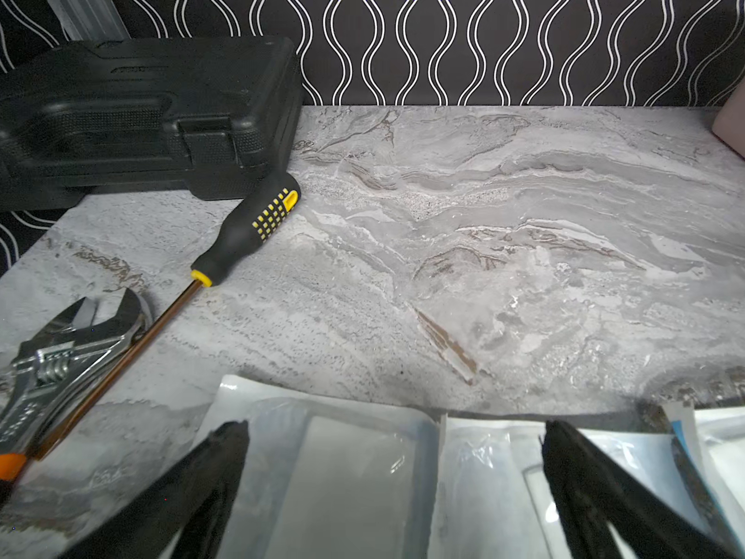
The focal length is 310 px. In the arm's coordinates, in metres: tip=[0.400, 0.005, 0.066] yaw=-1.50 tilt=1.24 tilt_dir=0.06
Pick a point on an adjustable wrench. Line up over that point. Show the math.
Adjustable wrench: at (54, 348)
Where the gripper would land: (397, 483)
Offset right in the picture: about -0.173 m
Offset up in the picture: about 0.052 m
Picture right, in the arm's axes = (cos(yaw), sin(yaw)) = (cos(-1.50), sin(-1.50)) = (0.071, -0.997)
Picture up, in the arm's axes = (-sin(yaw), cos(yaw)) = (0.997, 0.071)
Move = offset right * picture right + offset up * picture up = -0.173 * (0.071, -0.997) + 0.052 * (0.997, 0.071) = (0.040, 0.176) m
Goal = tip + move = (0.400, 0.005) + (0.040, 0.176) = (0.440, 0.181) m
Distance to move = sqrt(0.040^2 + 0.176^2) = 0.180 m
Lined up already (within 0.02 m)? 0.180 >= 0.02, so no
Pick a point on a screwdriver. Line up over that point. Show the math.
Screwdriver: at (248, 228)
Where the gripper would land: (397, 483)
Offset right in the picture: about -0.098 m
Offset up in the picture: about 0.130 m
Picture right, in the arm's axes = (cos(yaw), sin(yaw)) = (cos(-1.50), sin(-1.50)) = (0.071, -0.997)
Picture up, in the arm's axes = (-sin(yaw), cos(yaw)) = (0.997, 0.071)
Move = offset right * picture right + offset up * picture up = -0.098 * (0.071, -0.997) + 0.130 * (0.997, 0.071) = (0.123, 0.107) m
Goal = tip + move = (0.400, 0.005) + (0.123, 0.107) = (0.523, 0.112) m
Distance to move = sqrt(0.123^2 + 0.107^2) = 0.163 m
Lined up already (within 0.02 m)? 0.163 >= 0.02, so no
